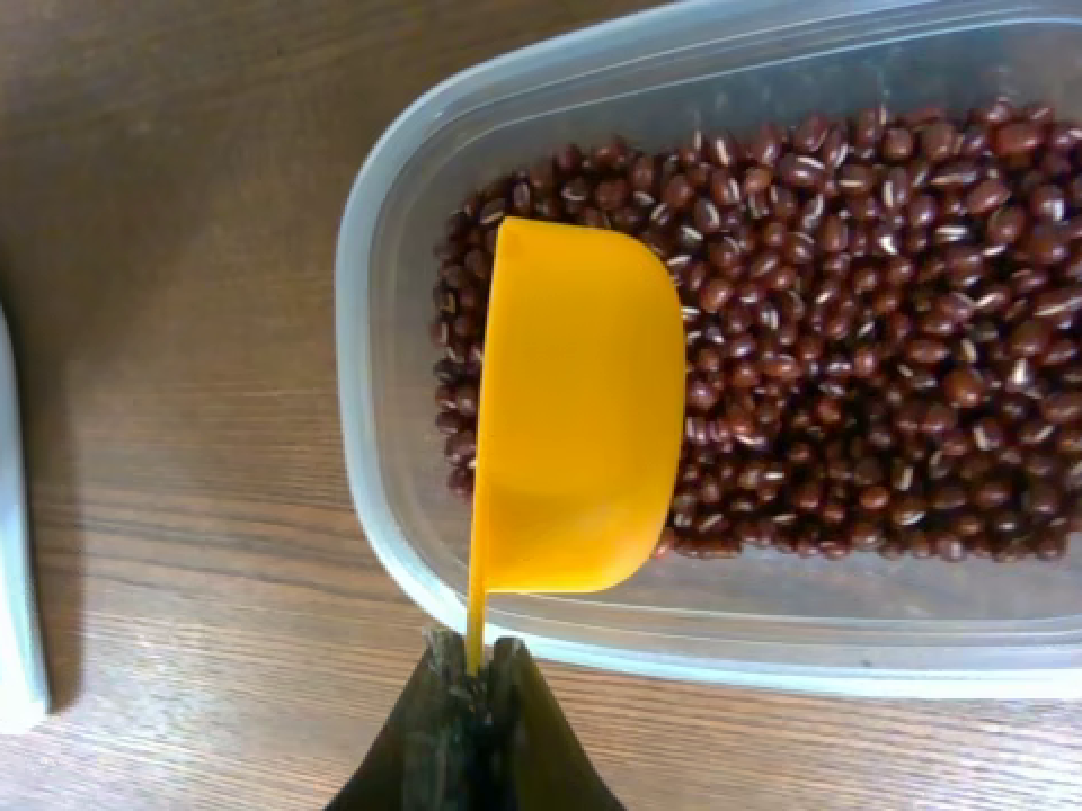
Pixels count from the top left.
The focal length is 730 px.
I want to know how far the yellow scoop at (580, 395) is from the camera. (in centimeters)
About 10.6 cm

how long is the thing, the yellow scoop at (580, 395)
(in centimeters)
About 5.6 cm

